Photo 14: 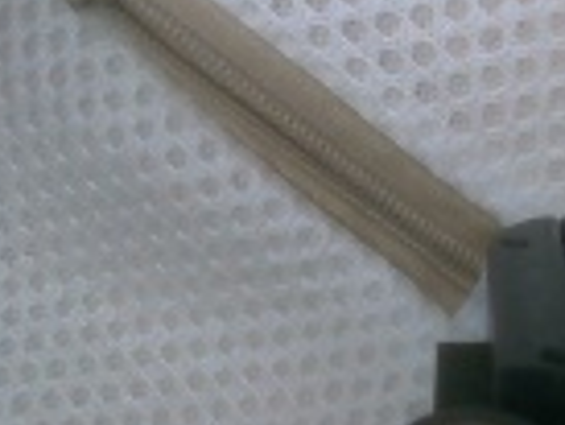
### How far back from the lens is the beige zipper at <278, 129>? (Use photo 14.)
About 121 mm.

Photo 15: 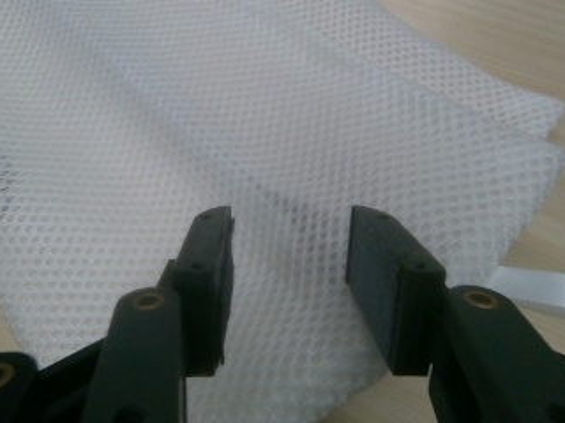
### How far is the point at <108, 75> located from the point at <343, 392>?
roughly 165 mm

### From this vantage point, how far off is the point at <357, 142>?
I'd estimate 151 mm.

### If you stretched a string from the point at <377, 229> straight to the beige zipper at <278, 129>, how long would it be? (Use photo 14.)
approx 19 mm

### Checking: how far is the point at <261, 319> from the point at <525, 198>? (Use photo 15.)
That's roughly 86 mm.

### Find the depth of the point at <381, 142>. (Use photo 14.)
I'd say 116 mm.

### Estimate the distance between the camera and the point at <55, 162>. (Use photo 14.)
Somewhere near 132 mm.

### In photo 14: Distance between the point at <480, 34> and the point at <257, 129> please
Just about 32 mm.

